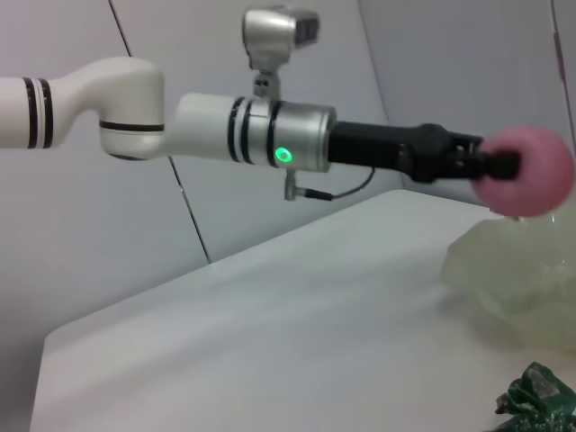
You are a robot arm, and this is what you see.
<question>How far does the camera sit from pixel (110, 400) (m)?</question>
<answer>It's roughly 0.542 metres from the lens.</answer>
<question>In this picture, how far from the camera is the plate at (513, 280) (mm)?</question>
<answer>Depth: 506 millimetres.</answer>
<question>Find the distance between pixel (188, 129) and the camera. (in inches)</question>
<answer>18.1 inches from the camera.</answer>
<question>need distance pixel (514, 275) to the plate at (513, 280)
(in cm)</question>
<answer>About 0.6 centimetres.</answer>
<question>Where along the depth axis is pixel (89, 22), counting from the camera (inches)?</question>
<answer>About 29.0 inches.</answer>
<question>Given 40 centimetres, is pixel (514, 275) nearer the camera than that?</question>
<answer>No</answer>
